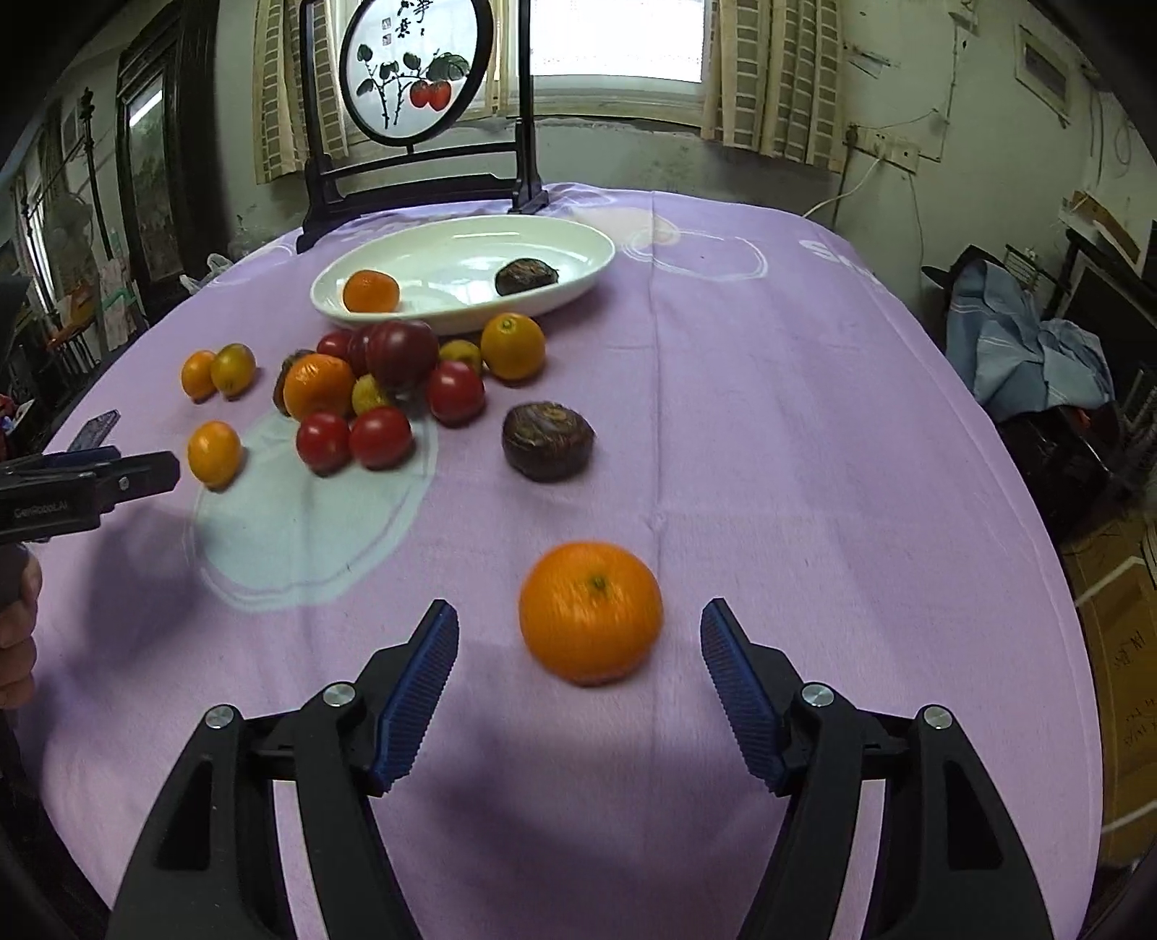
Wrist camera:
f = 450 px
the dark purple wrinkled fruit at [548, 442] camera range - 7 inches
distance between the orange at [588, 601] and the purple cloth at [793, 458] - 6 inches
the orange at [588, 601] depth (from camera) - 5 inches
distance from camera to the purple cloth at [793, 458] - 8 inches
